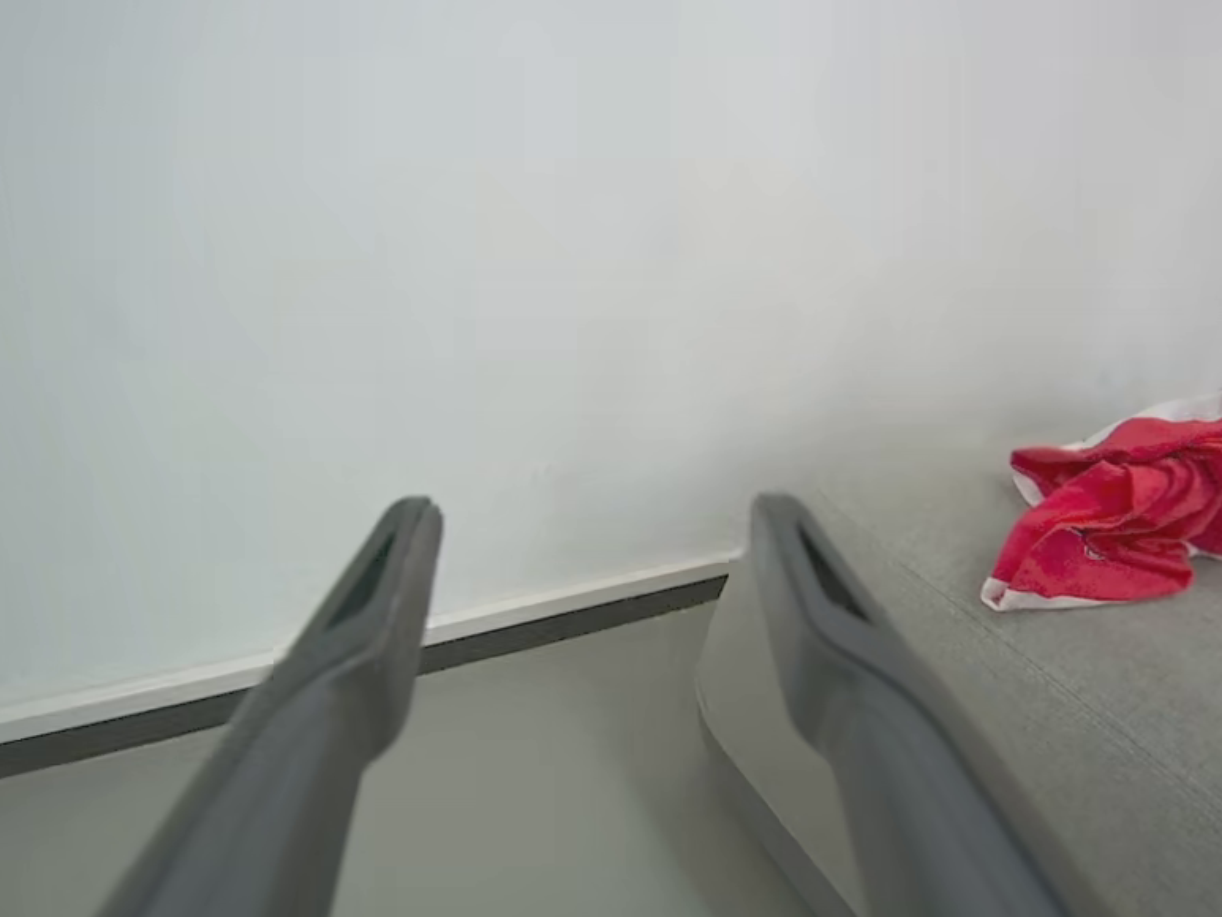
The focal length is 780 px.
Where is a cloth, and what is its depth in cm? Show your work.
Position in the image: (1205, 476)
Opposite edges: (1132, 418), (1186, 587)
Span in pixels = sqrt((1186 - 1132)^2 + (587 - 418)^2) = 177 px
Real span: about 10.2 cm
Distance from the camera = focal length * real span / span in pixels = 780 * 10.2 / 177 = 44.9 cm
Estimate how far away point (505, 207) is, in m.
0.551
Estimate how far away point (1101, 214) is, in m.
0.936
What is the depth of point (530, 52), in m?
0.506
